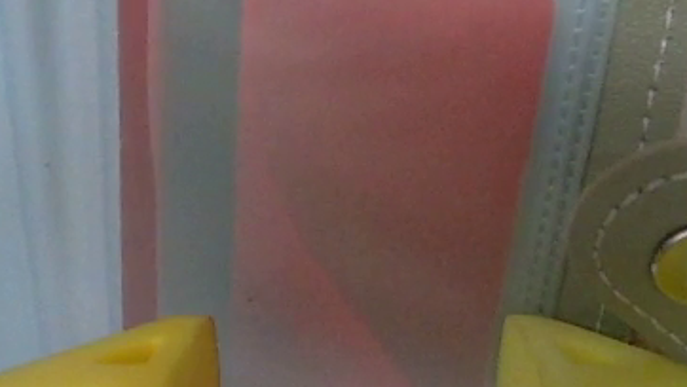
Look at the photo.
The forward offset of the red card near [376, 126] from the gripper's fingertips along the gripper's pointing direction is 0.4 in.
